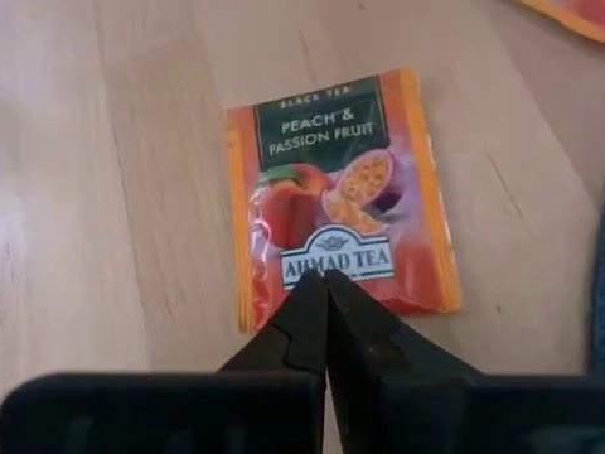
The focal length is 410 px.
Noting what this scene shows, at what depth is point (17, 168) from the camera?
0.168 meters

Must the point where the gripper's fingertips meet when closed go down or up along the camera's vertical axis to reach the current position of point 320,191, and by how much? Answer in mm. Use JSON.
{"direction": "up", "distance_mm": 29}

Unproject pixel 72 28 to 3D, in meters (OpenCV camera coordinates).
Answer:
(-0.104, -0.090, 0.180)

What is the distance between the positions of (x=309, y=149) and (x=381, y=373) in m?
0.084

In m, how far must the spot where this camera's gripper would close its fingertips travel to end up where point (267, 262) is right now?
0.025

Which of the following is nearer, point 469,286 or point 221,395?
point 221,395

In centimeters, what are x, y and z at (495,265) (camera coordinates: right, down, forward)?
(5.3, 1.0, 11.4)

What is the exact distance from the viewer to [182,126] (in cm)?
15.1

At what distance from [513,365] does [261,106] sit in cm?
10.9

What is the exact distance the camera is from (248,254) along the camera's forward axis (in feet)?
0.422

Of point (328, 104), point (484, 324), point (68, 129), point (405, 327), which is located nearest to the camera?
point (405, 327)

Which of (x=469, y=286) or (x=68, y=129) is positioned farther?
(x=68, y=129)

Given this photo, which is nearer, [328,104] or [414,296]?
[414,296]

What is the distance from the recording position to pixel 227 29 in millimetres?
157

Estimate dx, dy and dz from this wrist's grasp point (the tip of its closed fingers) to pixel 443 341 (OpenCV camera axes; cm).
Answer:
(3.2, 1.3, 0.3)

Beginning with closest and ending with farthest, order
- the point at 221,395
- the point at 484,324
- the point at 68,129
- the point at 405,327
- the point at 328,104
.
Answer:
the point at 221,395
the point at 405,327
the point at 484,324
the point at 328,104
the point at 68,129

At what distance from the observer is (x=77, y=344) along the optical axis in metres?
0.140

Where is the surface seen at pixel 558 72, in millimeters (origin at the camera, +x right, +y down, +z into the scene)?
(75, -45, 121)

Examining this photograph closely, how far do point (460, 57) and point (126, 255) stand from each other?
130mm

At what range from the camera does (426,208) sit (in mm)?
117

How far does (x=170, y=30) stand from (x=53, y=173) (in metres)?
0.075

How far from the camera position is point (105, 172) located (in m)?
0.155

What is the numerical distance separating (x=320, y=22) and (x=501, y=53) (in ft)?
0.201

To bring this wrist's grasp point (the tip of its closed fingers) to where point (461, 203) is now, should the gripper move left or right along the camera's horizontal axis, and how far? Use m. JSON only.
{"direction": "right", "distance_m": 0.040}

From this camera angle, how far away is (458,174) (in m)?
0.122

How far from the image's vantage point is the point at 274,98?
14.4 cm

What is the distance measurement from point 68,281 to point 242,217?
0.238 feet
